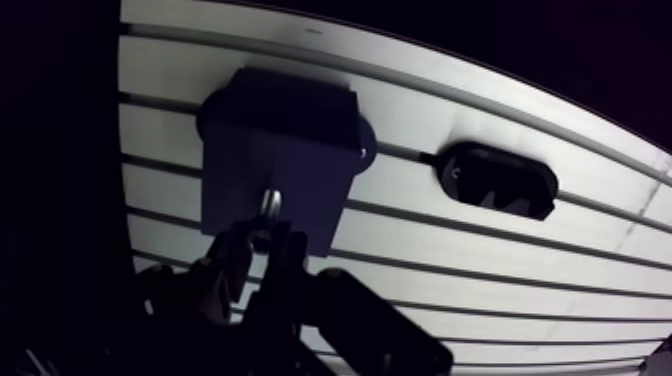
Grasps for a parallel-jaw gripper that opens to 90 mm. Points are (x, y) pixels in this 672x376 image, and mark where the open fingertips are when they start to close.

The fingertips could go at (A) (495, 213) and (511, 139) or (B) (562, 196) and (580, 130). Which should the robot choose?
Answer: A

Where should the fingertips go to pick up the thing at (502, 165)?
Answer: [[466, 214], [489, 143]]

